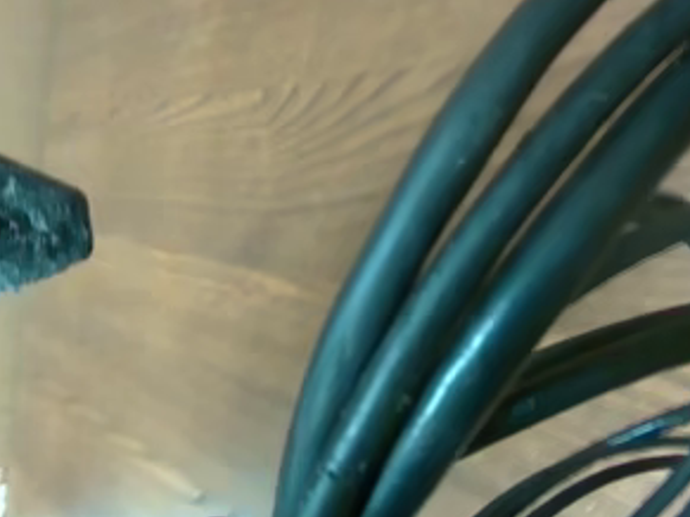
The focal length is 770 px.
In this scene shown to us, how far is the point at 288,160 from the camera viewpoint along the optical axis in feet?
1.627

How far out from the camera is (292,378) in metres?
0.467

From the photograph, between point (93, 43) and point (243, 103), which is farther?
point (93, 43)

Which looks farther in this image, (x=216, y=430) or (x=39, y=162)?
(x=39, y=162)

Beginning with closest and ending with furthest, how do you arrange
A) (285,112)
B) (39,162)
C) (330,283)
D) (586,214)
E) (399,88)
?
(586,214)
(399,88)
(330,283)
(285,112)
(39,162)

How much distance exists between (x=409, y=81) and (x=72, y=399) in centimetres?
50.6

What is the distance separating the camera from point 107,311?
2.284 feet

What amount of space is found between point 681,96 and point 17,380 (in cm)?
93.4

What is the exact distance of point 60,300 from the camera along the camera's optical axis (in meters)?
0.795

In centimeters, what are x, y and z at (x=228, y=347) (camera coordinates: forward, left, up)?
(52.8, 8.1, -6.2)

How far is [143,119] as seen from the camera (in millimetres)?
675

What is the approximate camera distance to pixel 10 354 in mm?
911

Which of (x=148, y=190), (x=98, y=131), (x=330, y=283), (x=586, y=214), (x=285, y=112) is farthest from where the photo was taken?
(x=98, y=131)

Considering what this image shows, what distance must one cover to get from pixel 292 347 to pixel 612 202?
41.5cm

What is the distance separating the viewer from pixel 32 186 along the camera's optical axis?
0.143 m

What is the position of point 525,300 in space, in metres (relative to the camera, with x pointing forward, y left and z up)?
(0.062, -0.014, -0.003)

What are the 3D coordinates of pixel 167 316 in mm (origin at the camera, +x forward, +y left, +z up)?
(602, 142, -46)

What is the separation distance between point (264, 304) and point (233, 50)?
0.194m

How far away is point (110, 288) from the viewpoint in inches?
27.42

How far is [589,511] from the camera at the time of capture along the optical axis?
0.308m

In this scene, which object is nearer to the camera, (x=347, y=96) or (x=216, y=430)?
(x=347, y=96)

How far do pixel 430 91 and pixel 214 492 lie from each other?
306mm

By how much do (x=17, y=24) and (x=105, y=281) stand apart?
1.200 ft
